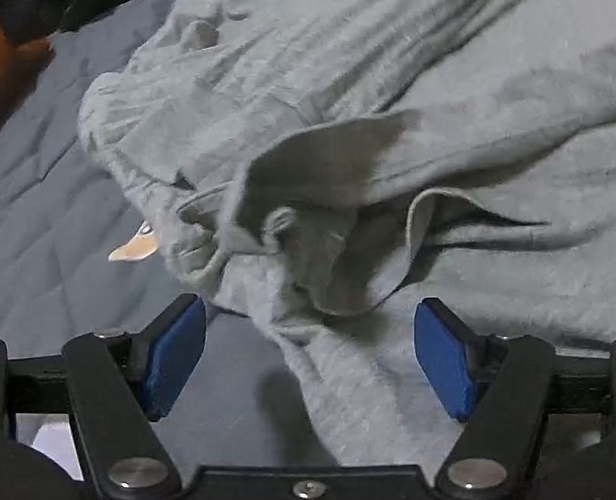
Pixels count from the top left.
If you measured straight from the surface at 234,340 to the surface at 323,408 with a ruler, what would you get? Don't use digits.
two inches

Estimate the camera's range to the surface at 131,308. Don't use digits.
ten inches

If I drew a straight line from the surface at 570,390 to the surface at 241,401, how long would it be? Don't use digits.
five inches

which one closer to camera, the surface at 570,390 or the surface at 219,391?
the surface at 570,390

How much distance separates the camera from the surface at 323,408? Don't use digits.
seven inches

